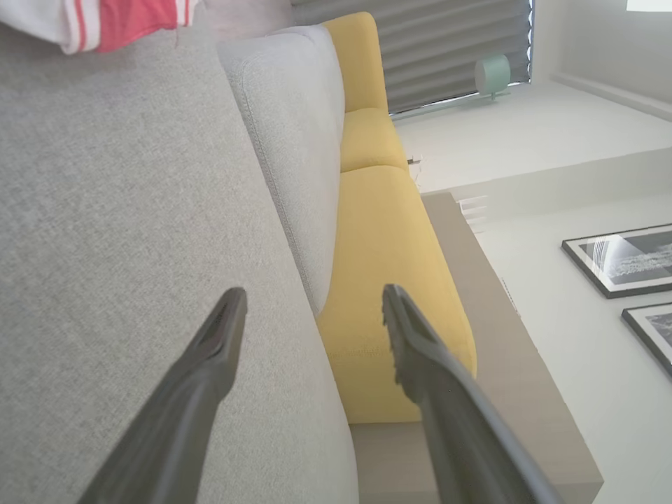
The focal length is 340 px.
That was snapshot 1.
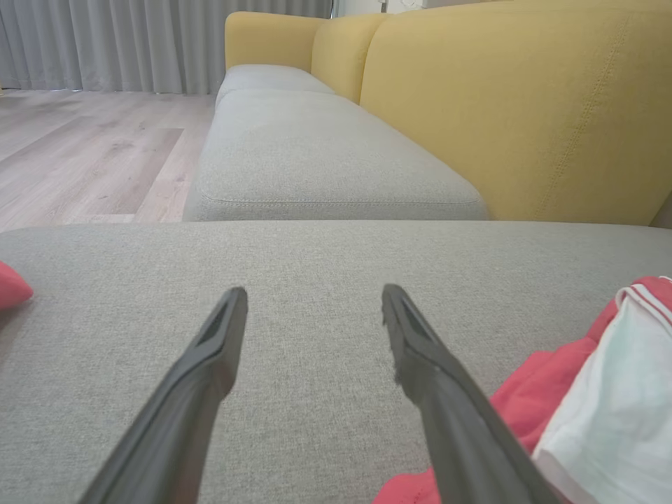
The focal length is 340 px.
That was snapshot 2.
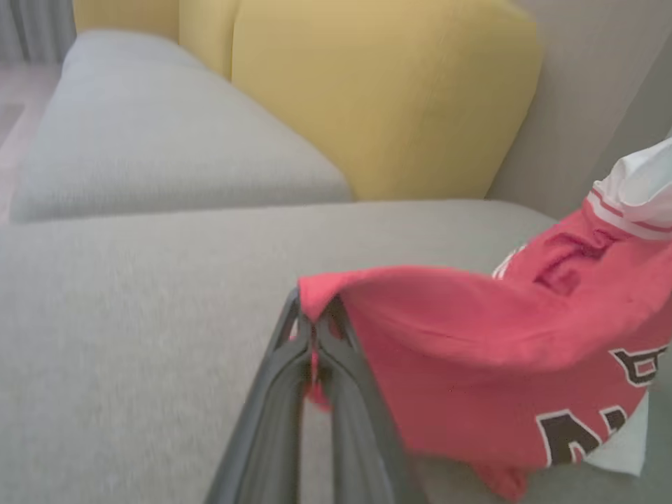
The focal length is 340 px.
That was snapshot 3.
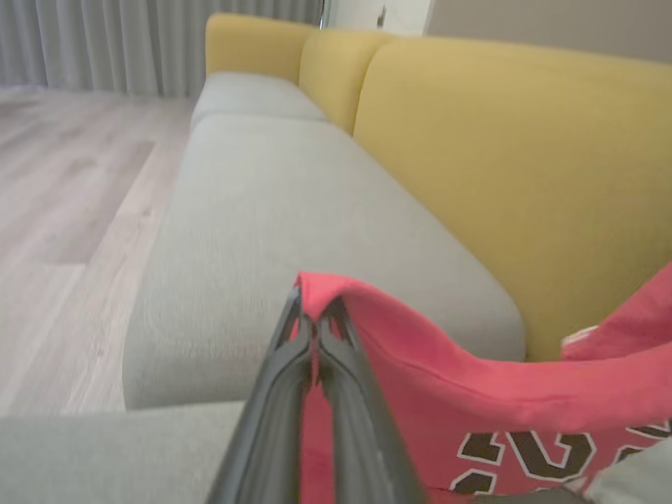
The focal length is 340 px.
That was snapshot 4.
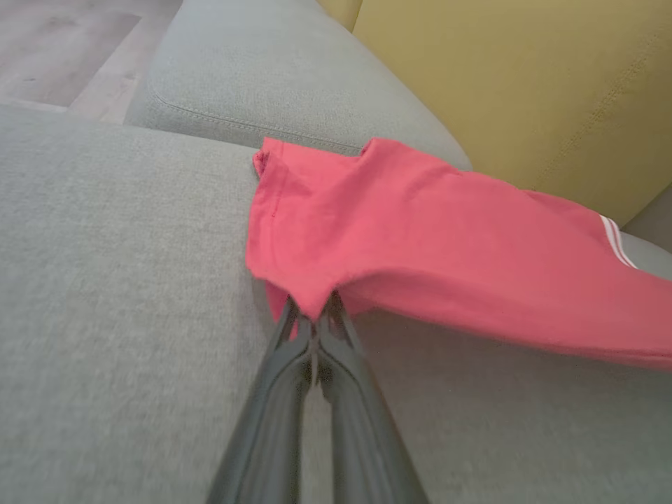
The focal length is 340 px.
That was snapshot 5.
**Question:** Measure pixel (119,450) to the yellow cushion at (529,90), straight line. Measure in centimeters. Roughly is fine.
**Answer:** Taking depth into account, pixel (119,450) and the yellow cushion at (529,90) are 72 centimetres apart.

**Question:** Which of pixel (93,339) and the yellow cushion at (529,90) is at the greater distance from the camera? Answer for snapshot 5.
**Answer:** Between pixel (93,339) and the yellow cushion at (529,90), the object deeper in the scene is the yellow cushion at (529,90).

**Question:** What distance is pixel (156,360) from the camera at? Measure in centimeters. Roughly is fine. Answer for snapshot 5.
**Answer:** Looking through the camera, pixel (156,360) is about 13 centimetres away.

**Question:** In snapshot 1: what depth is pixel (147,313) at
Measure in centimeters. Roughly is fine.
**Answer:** The distance from the camera to pixel (147,313) is 17 centimetres.

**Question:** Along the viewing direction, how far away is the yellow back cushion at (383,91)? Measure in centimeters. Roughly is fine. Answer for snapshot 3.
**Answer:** The yellow back cushion at (383,91) lies at roughly 66 centimetres from the camera.

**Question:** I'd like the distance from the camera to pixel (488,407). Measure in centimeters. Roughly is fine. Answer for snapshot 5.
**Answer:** Pixel (488,407) lies at roughly 17 centimetres from the camera.

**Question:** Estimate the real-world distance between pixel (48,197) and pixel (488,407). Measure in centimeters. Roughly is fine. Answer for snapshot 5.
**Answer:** The estimated distance from pixel (488,407) to pixel (48,197) is 26 centimetres.

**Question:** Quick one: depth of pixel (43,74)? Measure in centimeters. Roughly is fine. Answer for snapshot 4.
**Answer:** Pixel (43,74) sits 267 centimetres from the camera.

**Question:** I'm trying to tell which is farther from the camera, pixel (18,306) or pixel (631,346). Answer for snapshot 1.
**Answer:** For pixel (18,306) versus pixel (631,346), the deeper object is pixel (631,346).

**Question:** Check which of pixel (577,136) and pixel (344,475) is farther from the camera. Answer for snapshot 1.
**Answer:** From the camera's viewpoint, the farther of pixel (577,136) and pixel (344,475) is pixel (577,136).

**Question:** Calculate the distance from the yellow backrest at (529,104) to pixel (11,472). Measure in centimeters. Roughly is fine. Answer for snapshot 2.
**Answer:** From the yellow backrest at (529,104) to pixel (11,472) it is 80 centimetres.

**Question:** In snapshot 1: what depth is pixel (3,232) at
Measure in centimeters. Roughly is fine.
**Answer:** The range from the camera to pixel (3,232) is 11 centimetres.

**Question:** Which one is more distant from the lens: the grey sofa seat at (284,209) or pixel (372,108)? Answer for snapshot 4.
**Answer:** Comparing how far the grey sofa seat at (284,209) and pixel (372,108) are from the camera, the farther is pixel (372,108).

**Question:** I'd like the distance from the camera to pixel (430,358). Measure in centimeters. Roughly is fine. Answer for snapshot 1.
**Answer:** Pixel (430,358) appears at a camera distance of 8 centimetres.

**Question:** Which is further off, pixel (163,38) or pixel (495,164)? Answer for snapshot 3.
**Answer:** Of pixel (163,38) and pixel (495,164), the more distant from the viewpoint is pixel (163,38).

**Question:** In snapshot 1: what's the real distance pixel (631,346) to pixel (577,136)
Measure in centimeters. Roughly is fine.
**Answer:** The vector from pixel (631,346) to pixel (577,136) has a length of 150 centimetres.

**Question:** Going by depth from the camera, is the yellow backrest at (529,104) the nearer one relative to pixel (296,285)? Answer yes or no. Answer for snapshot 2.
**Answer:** no

